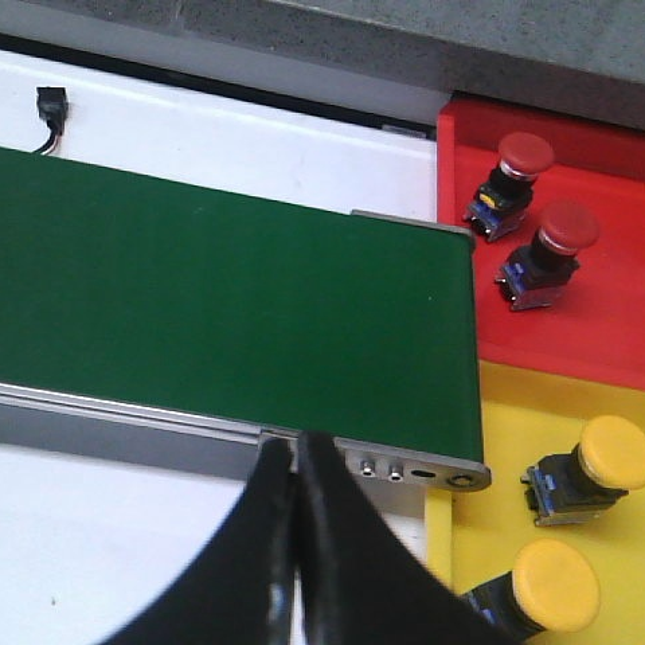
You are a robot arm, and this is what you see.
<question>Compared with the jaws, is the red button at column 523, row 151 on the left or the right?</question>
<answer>It's right for the red button at column 523, row 151.</answer>
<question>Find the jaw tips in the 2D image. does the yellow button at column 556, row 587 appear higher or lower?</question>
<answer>The yellow button at column 556, row 587 is lower in the 2D image.</answer>
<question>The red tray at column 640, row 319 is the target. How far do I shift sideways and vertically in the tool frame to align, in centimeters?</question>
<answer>Shift 24.2 centimeters to the right and 10.5 centimeters down.</answer>
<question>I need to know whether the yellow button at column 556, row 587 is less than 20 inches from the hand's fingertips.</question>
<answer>Yes</answer>
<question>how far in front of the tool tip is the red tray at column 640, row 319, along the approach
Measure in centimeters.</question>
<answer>About 34.8 centimeters, forward only.</answer>
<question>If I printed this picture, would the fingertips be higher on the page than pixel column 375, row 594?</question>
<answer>Yes.</answer>
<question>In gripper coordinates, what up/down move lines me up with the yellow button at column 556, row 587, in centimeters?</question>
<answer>You'd move 13.6 centimeters down.</answer>
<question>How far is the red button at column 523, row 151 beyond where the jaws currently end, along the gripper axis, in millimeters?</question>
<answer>Approximately 360 millimeters.</answer>
